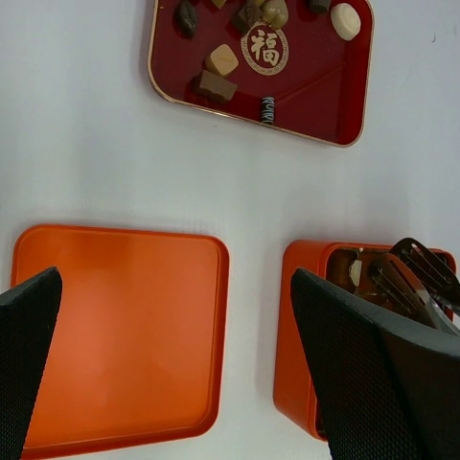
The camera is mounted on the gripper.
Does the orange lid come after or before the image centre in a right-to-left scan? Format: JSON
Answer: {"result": "after"}
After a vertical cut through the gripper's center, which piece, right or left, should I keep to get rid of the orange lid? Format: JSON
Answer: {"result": "right"}
